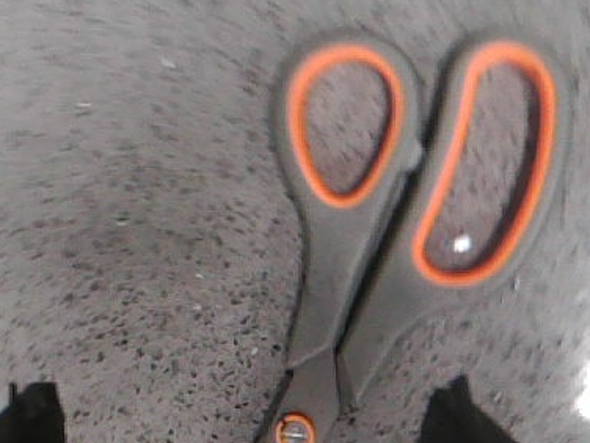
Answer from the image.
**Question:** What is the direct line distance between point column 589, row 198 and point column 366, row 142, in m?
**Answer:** 0.060 m.

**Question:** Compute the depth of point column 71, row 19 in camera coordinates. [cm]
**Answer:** 23.6 cm.

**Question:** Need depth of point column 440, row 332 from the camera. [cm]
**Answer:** 21.6 cm.

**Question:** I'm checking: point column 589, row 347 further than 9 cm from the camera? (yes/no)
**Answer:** Yes.

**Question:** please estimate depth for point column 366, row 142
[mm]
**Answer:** 221 mm.

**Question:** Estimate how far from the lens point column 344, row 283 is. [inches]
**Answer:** 8.3 in.

